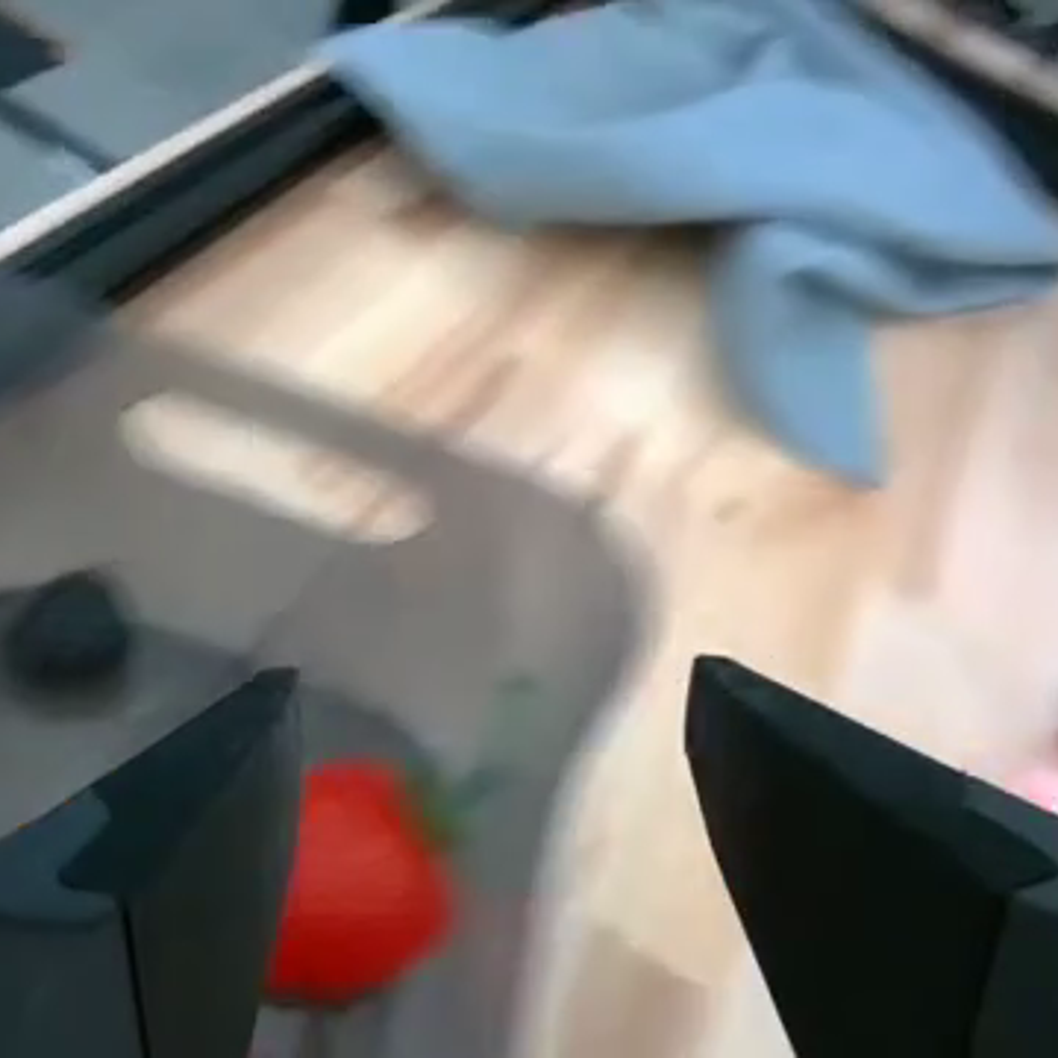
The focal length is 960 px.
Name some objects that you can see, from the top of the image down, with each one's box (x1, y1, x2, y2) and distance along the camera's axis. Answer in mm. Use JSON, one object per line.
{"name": "black round object", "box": [3, 570, 132, 691], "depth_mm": 207}
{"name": "red strawberry toy", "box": [267, 758, 456, 1005], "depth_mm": 166}

